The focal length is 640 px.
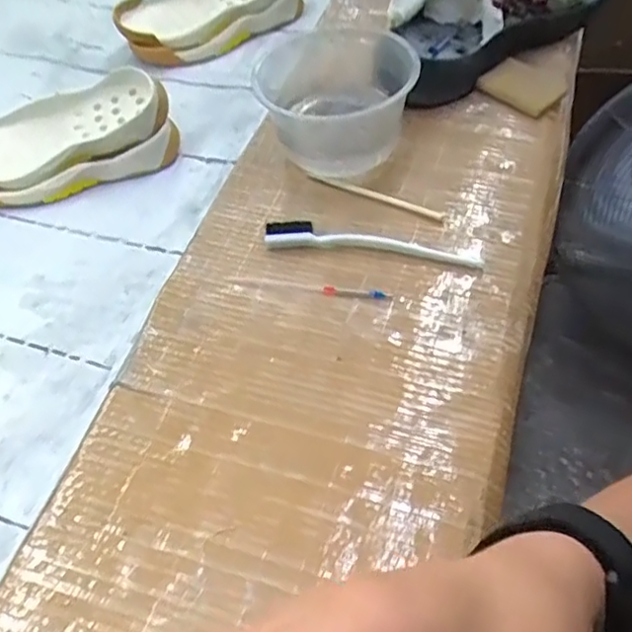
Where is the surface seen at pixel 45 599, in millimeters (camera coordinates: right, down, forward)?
(-153, 161, 364)

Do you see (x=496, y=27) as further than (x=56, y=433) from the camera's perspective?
Yes

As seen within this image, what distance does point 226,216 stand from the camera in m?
0.545

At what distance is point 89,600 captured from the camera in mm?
364

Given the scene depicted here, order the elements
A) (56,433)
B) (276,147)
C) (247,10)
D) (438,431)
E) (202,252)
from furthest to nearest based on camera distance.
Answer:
(247,10) > (276,147) > (202,252) > (56,433) > (438,431)

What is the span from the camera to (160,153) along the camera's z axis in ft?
2.099

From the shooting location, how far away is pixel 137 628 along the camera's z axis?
352 millimetres

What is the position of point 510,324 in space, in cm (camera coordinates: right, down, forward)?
(13.8, 0.6, 45.9)

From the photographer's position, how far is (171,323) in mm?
478

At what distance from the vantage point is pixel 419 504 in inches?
15.19

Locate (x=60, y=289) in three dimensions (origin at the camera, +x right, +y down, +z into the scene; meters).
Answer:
(-0.220, -0.023, 0.555)

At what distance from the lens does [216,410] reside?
0.431m

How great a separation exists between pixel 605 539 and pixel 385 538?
0.586 feet

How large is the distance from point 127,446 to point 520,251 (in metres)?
0.320

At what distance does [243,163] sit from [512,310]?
27.0 centimetres

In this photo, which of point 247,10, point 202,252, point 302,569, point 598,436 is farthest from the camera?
point 598,436

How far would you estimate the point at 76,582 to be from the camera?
0.370m

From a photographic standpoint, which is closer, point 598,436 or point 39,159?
point 39,159

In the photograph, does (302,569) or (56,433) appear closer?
(302,569)

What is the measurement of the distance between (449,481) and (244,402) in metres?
0.143

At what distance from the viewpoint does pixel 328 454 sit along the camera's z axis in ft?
1.333

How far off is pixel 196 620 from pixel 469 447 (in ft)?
0.622

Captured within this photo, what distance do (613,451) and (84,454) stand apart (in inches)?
38.54
